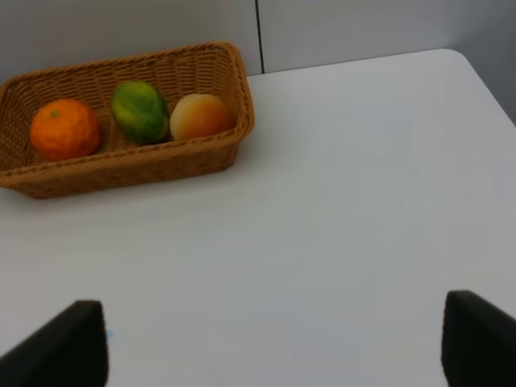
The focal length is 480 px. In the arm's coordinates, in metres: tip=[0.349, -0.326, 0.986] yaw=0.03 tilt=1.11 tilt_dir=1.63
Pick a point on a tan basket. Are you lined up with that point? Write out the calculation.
Tan basket: at (121, 164)
Where the gripper would land, going straight down: below the picture
Gap right in the picture ≈ -0.157 m
Gap up in the picture ≈ 0.295 m
Picture right, in the arm's axes = (cos(yaw), sin(yaw)) = (cos(0.03), sin(0.03)) = (1.000, 0.030)
Picture up, in the arm's axes = (-sin(yaw), cos(yaw)) = (-0.030, 1.000)
Move = gap right × picture right + gap up × picture up = -0.157 × (1.000, 0.030) + 0.295 × (-0.030, 1.000) = (-0.166, 0.290) m
Goal = tip + move = (0.349, -0.326) + (-0.166, 0.290) = (0.183, -0.036) m
Distance to move = √((-0.166)² + 0.290²) = 0.334 m
Lined up (within 0.02 m)? 0.334 ≥ 0.02, so no
